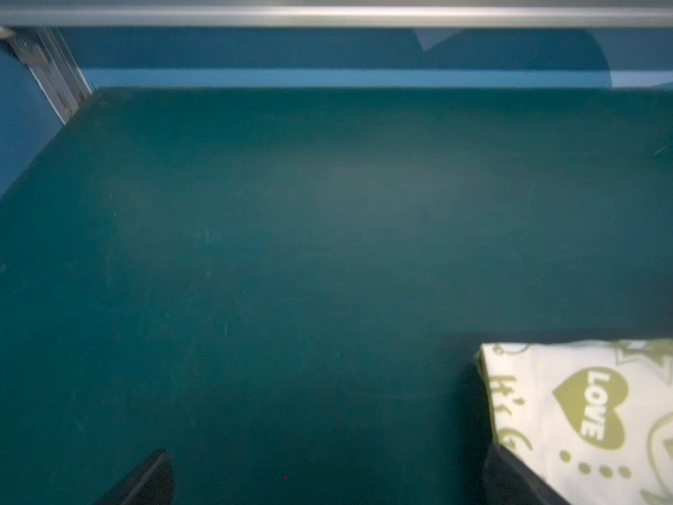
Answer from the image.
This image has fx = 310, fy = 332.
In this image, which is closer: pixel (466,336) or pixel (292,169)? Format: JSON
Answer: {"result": "pixel (466,336)"}
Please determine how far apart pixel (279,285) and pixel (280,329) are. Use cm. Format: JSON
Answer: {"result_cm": 2.9}
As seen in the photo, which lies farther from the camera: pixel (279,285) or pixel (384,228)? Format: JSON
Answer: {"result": "pixel (384,228)"}
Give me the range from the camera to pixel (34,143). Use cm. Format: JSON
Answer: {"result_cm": 31.3}
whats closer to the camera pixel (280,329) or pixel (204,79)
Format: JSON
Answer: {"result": "pixel (280,329)"}
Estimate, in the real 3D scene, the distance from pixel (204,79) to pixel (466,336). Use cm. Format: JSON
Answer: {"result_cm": 36.8}
